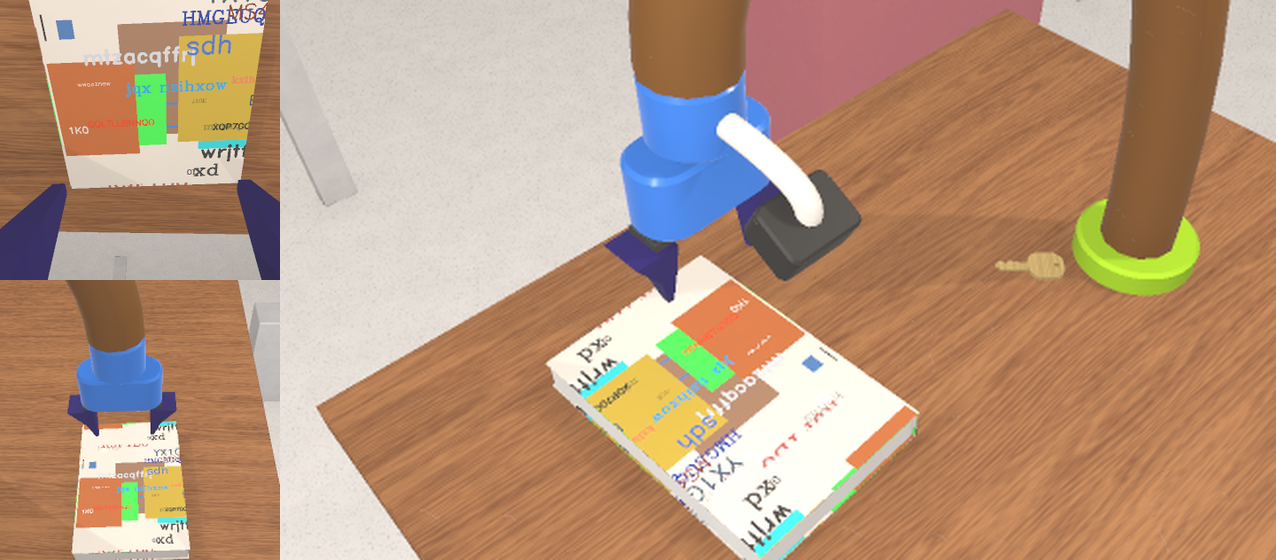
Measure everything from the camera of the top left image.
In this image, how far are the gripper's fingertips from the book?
10.5cm, roughly.
